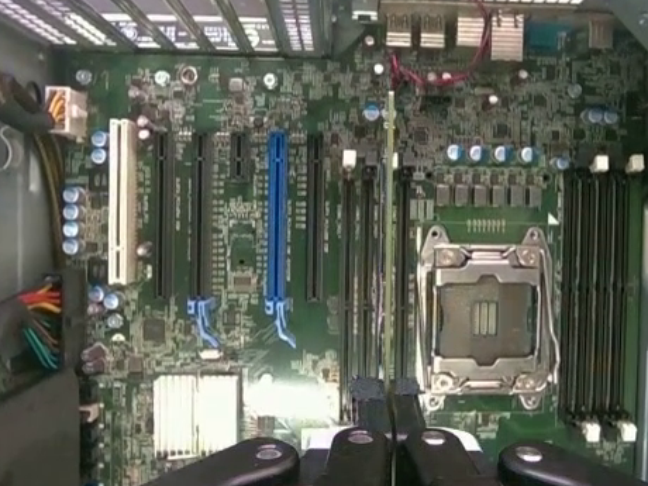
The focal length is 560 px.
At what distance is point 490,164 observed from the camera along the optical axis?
0.304m

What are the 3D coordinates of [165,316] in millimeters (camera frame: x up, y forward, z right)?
(-40, 313, -87)

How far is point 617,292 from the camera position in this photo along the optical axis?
0.304m

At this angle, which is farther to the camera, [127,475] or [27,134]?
[127,475]

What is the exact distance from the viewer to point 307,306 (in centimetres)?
31.1

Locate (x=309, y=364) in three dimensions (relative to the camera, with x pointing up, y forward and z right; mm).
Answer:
(-67, 313, -8)

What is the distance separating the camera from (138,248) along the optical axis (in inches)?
11.76

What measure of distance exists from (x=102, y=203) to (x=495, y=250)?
217 mm

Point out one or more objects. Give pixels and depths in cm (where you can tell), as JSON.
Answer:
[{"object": "ram", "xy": [389, 238]}, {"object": "motherboard", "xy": [244, 286], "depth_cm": 31.1}, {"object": "empty CPU socket", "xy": [483, 321], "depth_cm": 30.8}]

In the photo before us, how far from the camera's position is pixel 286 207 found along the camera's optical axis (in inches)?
12.07

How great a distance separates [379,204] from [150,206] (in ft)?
0.412

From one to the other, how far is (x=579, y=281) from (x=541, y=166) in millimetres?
68

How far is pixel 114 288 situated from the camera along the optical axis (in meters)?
0.311

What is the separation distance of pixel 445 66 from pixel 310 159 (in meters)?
0.092

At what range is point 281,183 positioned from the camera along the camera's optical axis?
0.987 ft

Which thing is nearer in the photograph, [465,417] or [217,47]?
[217,47]

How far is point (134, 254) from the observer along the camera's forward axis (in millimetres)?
306

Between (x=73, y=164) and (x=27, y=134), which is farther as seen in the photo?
(x=73, y=164)
